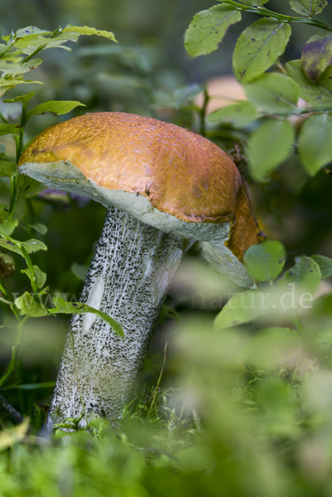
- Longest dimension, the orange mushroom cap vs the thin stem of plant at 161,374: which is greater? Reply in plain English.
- Looks like the orange mushroom cap.
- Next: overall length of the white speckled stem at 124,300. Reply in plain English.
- Looks like 0.12 m.
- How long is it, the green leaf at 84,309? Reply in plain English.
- Somewhere around 0.03 m.
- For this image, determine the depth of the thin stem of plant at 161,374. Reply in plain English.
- It's roughly 0.23 m from the lens.
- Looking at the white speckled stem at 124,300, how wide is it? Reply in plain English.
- Somewhere near 0.04 m.
